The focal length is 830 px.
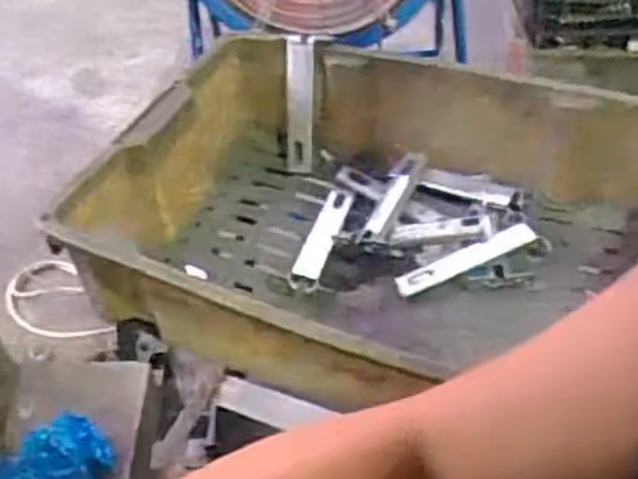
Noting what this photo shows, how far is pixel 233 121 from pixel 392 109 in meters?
0.201

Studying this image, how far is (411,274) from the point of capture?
2.896 feet

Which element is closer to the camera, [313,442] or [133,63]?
[313,442]

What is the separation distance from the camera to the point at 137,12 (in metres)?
2.328

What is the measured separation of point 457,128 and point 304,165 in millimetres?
195

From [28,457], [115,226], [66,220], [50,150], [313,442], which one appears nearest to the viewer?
[313,442]

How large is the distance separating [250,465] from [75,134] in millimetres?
1809

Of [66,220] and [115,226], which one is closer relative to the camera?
[66,220]

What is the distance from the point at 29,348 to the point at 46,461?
977 mm

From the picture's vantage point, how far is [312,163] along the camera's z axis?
40.35 inches

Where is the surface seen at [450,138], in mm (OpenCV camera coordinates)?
(153, -117, 958)

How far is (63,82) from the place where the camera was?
86.45 inches

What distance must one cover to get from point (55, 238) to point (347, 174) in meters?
0.349

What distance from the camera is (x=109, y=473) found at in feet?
1.866

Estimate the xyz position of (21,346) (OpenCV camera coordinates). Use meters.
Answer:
(-0.522, 0.188, 1.471)

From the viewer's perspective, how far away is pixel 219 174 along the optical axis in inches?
41.03

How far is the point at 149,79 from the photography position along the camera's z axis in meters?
2.134

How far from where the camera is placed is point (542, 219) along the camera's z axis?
2.982 feet

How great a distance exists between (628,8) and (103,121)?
122.7 cm

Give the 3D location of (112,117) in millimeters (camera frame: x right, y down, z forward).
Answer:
(-506, -298, 2048)

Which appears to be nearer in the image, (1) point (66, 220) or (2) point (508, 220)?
(1) point (66, 220)

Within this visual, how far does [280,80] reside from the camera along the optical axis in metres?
1.002

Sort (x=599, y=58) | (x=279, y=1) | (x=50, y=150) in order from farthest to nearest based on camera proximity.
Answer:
(x=50, y=150), (x=599, y=58), (x=279, y=1)
